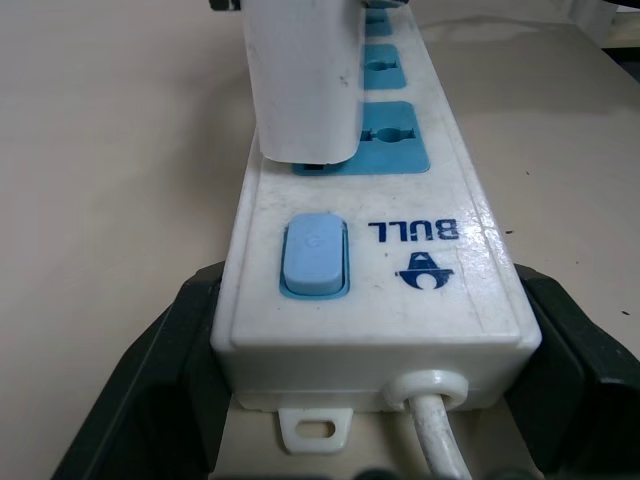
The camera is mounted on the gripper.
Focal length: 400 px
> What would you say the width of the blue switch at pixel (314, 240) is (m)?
I'd say 0.011 m.
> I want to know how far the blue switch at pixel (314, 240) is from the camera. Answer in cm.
7.6 cm from the camera.
